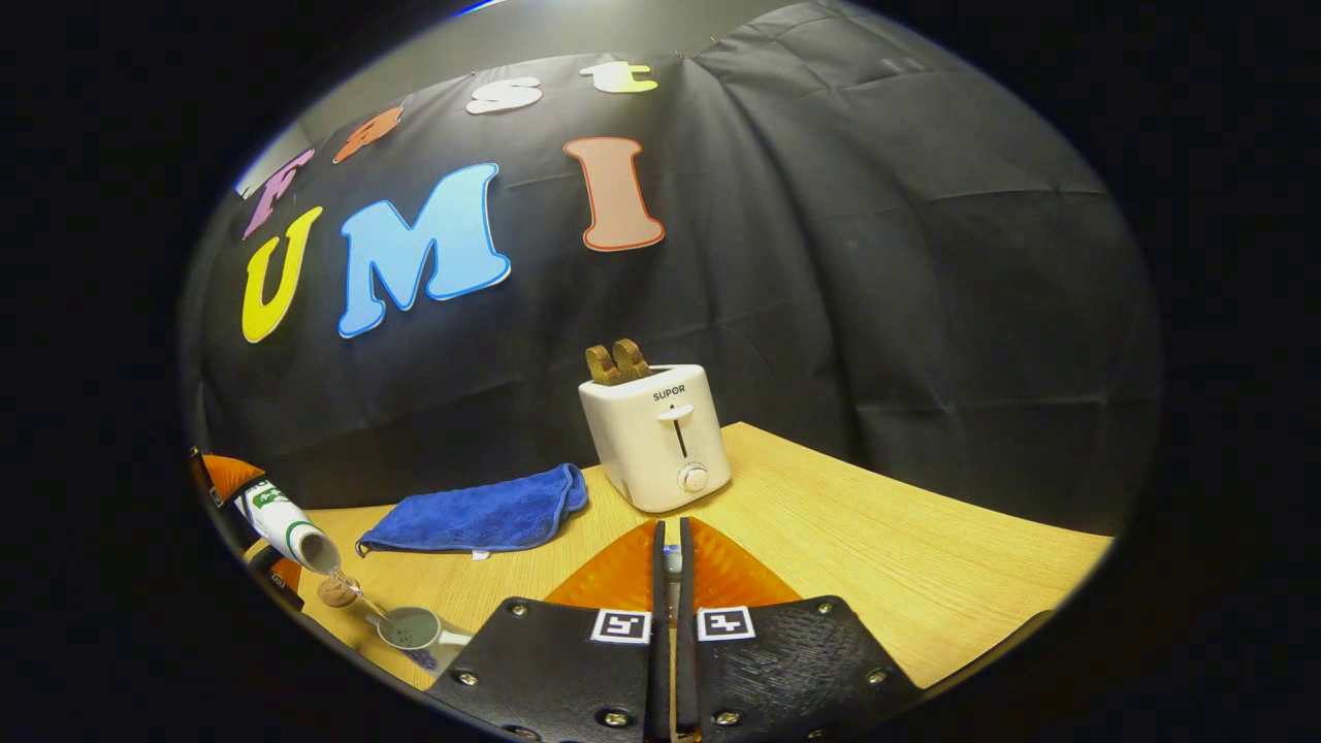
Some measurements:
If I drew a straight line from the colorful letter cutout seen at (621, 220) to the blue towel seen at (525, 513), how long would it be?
~583 millimetres
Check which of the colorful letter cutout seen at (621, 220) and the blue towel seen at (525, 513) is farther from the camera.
the colorful letter cutout
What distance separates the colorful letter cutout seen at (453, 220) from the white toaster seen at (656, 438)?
~557 millimetres
